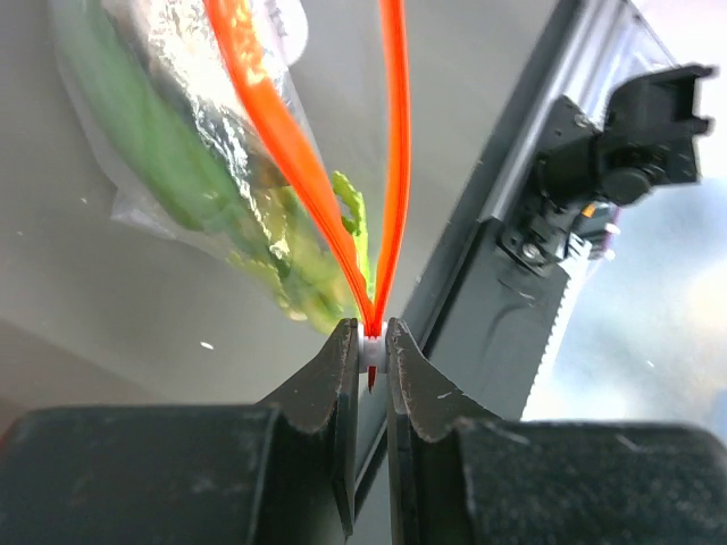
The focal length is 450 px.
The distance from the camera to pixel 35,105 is 25.8 centimetres.
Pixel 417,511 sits 6.5 centimetres from the camera.
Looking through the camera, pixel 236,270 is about 30.4 centimetres away.
